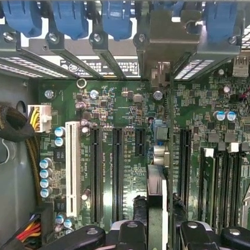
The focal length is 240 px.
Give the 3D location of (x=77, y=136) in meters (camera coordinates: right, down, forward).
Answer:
(-0.042, 0.011, 0.215)

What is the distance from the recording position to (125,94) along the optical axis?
0.218m

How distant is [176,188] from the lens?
21.7 centimetres

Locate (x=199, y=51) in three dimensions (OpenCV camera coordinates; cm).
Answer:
(3.4, -3.3, 10.7)

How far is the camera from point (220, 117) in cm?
20.8

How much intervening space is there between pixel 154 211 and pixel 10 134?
11.0 centimetres

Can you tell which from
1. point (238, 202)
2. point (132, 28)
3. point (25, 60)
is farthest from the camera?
point (238, 202)

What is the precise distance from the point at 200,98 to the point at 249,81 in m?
0.046

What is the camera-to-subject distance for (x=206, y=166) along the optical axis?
214 mm

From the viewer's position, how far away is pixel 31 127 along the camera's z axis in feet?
0.620

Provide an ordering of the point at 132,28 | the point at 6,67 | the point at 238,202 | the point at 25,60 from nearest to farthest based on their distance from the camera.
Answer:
1. the point at 132,28
2. the point at 25,60
3. the point at 6,67
4. the point at 238,202

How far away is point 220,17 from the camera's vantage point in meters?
0.093

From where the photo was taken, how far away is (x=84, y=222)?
0.747 feet

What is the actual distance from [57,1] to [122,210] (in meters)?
0.185

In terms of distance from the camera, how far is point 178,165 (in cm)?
21.5

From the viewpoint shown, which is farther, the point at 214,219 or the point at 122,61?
the point at 214,219

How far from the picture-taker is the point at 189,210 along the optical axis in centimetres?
21.8

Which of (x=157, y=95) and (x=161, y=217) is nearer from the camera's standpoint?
(x=161, y=217)

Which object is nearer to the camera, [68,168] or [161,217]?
[161,217]

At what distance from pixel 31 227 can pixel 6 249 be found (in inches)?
1.02

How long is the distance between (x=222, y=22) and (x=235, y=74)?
0.114 metres

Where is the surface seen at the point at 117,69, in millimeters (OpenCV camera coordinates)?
(-5, -39, 168)

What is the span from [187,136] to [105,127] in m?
0.076
